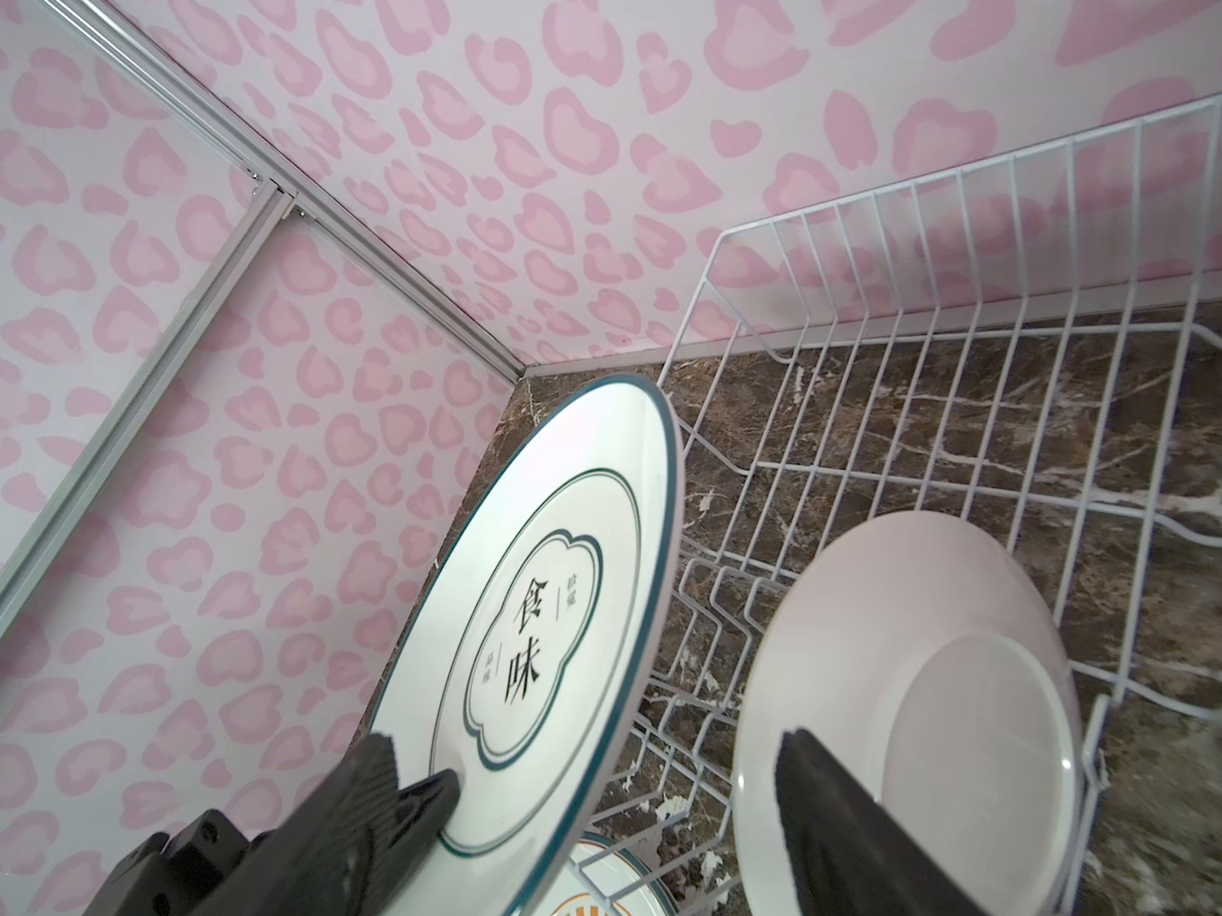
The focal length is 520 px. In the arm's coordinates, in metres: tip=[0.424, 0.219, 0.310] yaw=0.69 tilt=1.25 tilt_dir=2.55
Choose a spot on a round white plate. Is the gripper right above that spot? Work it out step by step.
Round white plate: at (912, 660)
Going straight down, the gripper lands at: (957, 866)
Offset right in the image ~ 0.035 m, after correcting for the viewing angle (in raw pixels, the point is left of the landing spot)
Offset up in the image ~ 0.053 m
Image right, in the arm's axes = (cos(yaw), sin(yaw)) = (cos(0.69), sin(0.69)) = (0.771, 0.637)
Image up, in the arm's axes = (-sin(yaw), cos(yaw)) = (-0.637, 0.771)
Move = offset right * image right + offset up * image up = 0.035 * (0.771, 0.637) + 0.053 * (-0.637, 0.771) = (-0.007, 0.063) m
New position = tip + move = (0.424, 0.219) + (-0.007, 0.063) = (0.417, 0.282) m
Length of the move = sqrt((-0.007)**2 + 0.063**2) = 0.063 m
Lined up (within 0.02 m)? 0.063 >= 0.02, so no
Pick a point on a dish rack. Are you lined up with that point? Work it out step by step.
Dish rack: at (1051, 410)
Going straight down, the gripper lands at: (957, 866)
Offset right in the image ~ 0.141 m
Offset up in the image ~ 0.218 m
Image right, in the arm's axes = (cos(yaw), sin(yaw)) = (cos(0.69), sin(0.69)) = (0.771, 0.637)
Image up, in the arm's axes = (-sin(yaw), cos(yaw)) = (-0.637, 0.771)
Move = offset right * image right + offset up * image up = 0.141 * (0.771, 0.637) + 0.218 * (-0.637, 0.771) = (-0.030, 0.258) m
New position = tip + move = (0.424, 0.219) + (-0.030, 0.258) = (0.394, 0.477) m
Length of the move = sqrt((-0.030)**2 + 0.258**2) = 0.260 m
Lined up (within 0.02 m)? 0.260 >= 0.02, so no
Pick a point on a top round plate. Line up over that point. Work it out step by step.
Top round plate: at (511, 696)
Going straight down, the gripper lands at: (957, 866)
Offset right in the image ~ -0.079 m
Offset up in the image ~ 0.037 m
Image right, in the arm's axes = (cos(yaw), sin(yaw)) = (cos(0.69), sin(0.69)) = (0.771, 0.637)
Image up, in the arm's axes = (-sin(yaw), cos(yaw)) = (-0.637, 0.771)
Move = offset right * image right + offset up * image up = -0.079 * (0.771, 0.637) + 0.037 * (-0.637, 0.771) = (-0.084, -0.022) m
New position = tip + move = (0.424, 0.219) + (-0.084, -0.022) = (0.340, 0.197) m
Length of the move = sqrt((-0.084)**2 + (-0.022)**2) = 0.087 m
Lined up before moving (within 0.02 m)? 0.087 >= 0.02, so no
